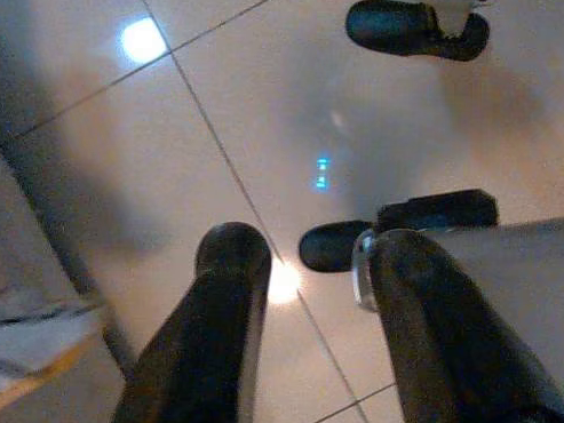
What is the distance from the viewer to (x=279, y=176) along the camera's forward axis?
62.6 cm

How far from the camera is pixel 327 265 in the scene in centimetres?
60.3

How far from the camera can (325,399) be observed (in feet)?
2.092

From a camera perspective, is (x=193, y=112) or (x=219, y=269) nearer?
(x=219, y=269)

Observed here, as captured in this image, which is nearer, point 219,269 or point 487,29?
point 219,269

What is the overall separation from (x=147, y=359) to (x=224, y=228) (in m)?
0.047

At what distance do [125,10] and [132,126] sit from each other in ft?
0.505

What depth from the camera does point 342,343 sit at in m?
0.632

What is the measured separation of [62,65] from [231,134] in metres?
0.249

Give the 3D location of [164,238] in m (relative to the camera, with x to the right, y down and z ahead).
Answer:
(-0.159, 0.037, 0.635)

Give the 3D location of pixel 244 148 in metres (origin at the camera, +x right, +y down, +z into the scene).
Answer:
(-0.050, -0.084, 0.625)

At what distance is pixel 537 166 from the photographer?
61.1cm

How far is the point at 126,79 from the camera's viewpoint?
2.070 feet

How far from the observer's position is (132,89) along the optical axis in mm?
631

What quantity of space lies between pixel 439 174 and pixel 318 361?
30.0cm

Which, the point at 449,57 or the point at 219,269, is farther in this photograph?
the point at 449,57

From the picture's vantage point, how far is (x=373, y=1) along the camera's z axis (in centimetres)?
59.5

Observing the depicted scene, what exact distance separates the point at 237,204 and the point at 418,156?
24.8cm

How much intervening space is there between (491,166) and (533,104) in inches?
3.81

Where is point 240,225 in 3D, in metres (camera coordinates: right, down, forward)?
(-0.009, 0.003, 0.108)

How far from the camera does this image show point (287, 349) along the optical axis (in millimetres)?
634
